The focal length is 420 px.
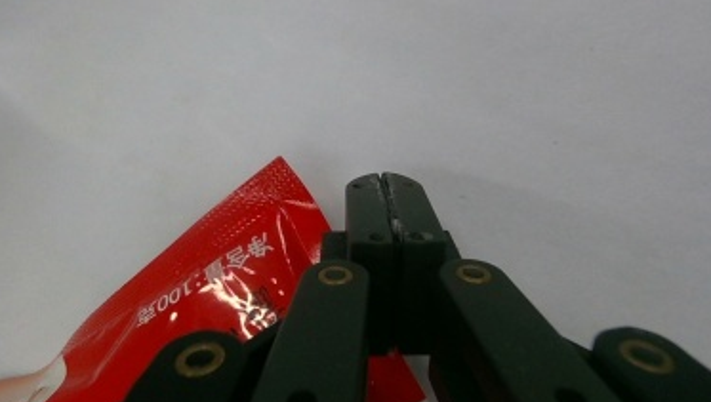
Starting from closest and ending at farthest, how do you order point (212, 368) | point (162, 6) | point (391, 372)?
point (212, 368) → point (391, 372) → point (162, 6)

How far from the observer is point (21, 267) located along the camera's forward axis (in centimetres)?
13.1

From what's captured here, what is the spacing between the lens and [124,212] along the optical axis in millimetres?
130

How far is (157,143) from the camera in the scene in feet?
0.445

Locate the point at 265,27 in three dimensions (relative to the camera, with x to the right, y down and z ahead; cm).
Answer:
(-3.1, -6.0, 14.2)

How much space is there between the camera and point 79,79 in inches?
5.94

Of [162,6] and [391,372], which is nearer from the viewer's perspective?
[391,372]

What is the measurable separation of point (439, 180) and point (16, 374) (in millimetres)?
135

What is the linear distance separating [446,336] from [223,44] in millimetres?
122

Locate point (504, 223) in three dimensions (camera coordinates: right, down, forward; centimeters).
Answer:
(3.9, 0.6, 10.7)

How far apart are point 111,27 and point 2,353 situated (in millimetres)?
117

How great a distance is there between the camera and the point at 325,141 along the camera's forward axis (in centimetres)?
12.5

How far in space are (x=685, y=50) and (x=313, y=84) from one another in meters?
0.105

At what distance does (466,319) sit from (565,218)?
0.192 ft

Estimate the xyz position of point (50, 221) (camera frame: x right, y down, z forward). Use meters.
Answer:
(-0.100, 0.007, 0.135)

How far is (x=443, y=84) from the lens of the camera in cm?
12.3

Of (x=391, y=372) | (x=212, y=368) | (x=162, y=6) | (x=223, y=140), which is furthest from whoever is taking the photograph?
(x=162, y=6)

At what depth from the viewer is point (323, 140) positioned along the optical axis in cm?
12.5

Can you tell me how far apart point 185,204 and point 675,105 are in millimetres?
140

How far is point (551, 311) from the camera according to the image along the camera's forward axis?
0.099 metres

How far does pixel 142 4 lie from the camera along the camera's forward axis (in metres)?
0.156

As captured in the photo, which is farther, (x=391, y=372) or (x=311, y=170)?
(x=311, y=170)
